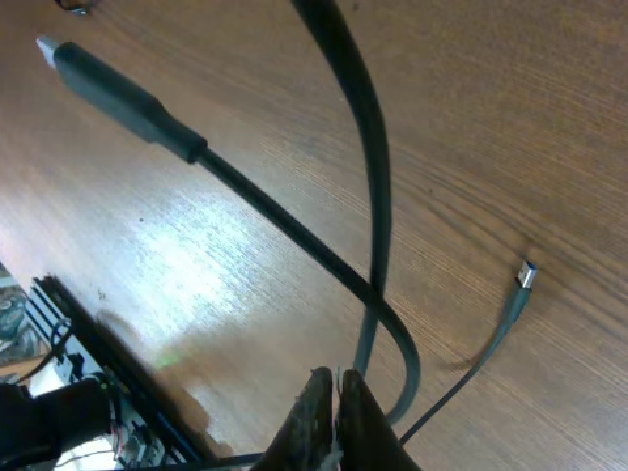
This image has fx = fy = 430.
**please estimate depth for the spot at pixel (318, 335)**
0.346 m

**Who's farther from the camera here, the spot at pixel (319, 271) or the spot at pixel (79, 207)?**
the spot at pixel (79, 207)

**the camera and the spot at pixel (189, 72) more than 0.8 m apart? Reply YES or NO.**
NO

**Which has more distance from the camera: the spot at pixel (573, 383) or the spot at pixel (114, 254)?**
the spot at pixel (114, 254)

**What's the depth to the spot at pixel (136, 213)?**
0.467 m

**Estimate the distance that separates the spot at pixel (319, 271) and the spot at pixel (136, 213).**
0.237 m

